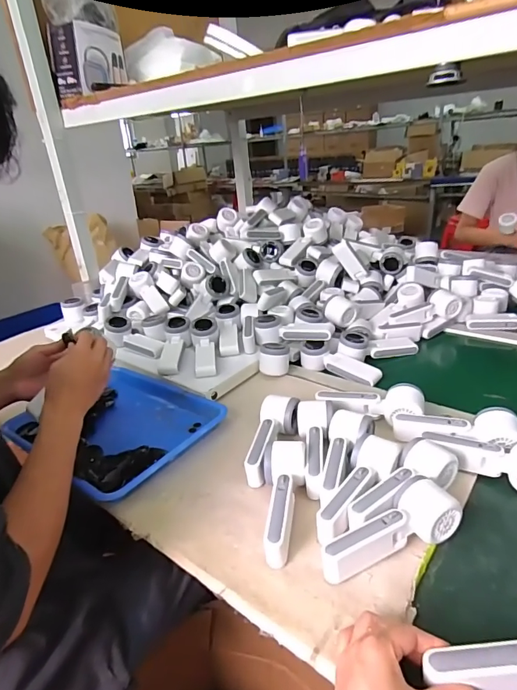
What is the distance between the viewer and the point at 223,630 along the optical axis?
876 millimetres

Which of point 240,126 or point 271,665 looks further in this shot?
point 240,126

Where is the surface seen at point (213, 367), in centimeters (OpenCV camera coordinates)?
(-8.5, 4.2, 81.1)

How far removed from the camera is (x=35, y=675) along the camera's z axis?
504mm

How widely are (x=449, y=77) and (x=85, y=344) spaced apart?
1.981ft

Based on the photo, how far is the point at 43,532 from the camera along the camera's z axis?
0.448 m

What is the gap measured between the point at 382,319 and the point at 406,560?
581 millimetres

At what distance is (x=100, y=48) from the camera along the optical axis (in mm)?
1046

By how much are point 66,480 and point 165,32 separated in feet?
4.090

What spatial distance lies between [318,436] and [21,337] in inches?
33.13

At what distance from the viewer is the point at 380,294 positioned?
1.062m

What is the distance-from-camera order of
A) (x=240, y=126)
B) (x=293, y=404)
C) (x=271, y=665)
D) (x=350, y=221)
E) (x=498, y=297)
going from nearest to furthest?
(x=293, y=404) < (x=271, y=665) < (x=498, y=297) < (x=350, y=221) < (x=240, y=126)

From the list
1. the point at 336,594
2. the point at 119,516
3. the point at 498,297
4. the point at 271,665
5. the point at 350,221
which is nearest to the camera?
the point at 336,594

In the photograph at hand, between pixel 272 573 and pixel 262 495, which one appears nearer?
pixel 272 573

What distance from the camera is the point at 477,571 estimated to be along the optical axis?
0.453 meters

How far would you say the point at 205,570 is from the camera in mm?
476

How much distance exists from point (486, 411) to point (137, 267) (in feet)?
2.901

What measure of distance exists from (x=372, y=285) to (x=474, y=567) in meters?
0.701

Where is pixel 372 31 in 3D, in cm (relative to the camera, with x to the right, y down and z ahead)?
(16.1, -44.2, 60.6)

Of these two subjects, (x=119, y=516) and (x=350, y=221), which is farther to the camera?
(x=350, y=221)

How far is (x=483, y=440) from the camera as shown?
1.917 ft

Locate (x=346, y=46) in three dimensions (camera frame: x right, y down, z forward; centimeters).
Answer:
(13.3, -44.8, 64.6)

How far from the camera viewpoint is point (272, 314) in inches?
36.46
